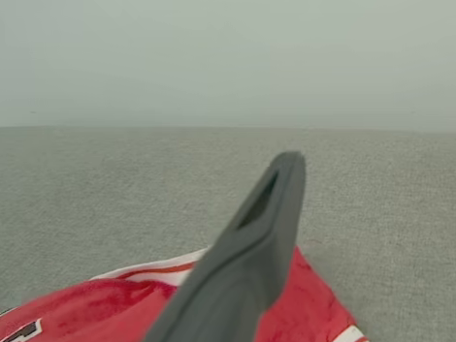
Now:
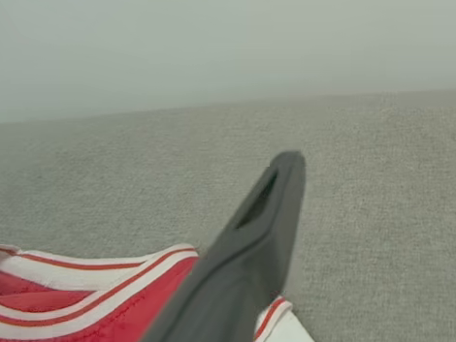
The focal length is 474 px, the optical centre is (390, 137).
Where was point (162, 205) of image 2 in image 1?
[205, 222]
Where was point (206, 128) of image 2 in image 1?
[247, 151]
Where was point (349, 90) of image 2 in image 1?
[379, 125]
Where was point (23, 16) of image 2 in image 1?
[77, 27]
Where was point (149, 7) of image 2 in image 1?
[198, 29]
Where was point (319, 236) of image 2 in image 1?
[356, 267]
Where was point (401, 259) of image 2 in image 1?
[434, 296]
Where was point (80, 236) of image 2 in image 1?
[125, 245]
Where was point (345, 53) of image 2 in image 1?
[379, 89]
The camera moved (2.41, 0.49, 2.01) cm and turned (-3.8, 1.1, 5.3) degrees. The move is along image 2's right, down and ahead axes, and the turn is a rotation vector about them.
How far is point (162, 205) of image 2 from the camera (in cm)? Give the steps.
Same point in image 1: (205, 222)
Lens distortion: small
Corrected for the turn = (205, 222) rotated by (3.8, -1.1, -5.3) degrees = (204, 207)
Parallax in x = 204 - 162 = 42 px
Pixels from centre = 204 - 390 = -186 px
Depth = (focal length * move right - pixels from centre * move ahead) / parallax = (474 * 2.41 - (-186) * 2.01) / 42 = (1142.34 - (-373.86)) / 42 = 1516.2 / 42 = 36.1 cm
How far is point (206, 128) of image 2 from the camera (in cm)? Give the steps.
Same point in image 1: (247, 151)
Lens distortion: small
Corrected for the turn = (247, 151) rotated by (3.8, -1.1, -5.3) degrees = (238, 133)
Parallax in x = 238 - 206 = 32 px
Pixels from centre = 238 - 390 = -152 px
Depth = (focal length * move right - pixels from centre * move ahead) / parallax = (474 * 2.41 - (-152) * 2.01) / 32 = (1142.34 - (-305.52)) / 32 = 1447.86 / 32 = 45.2 cm
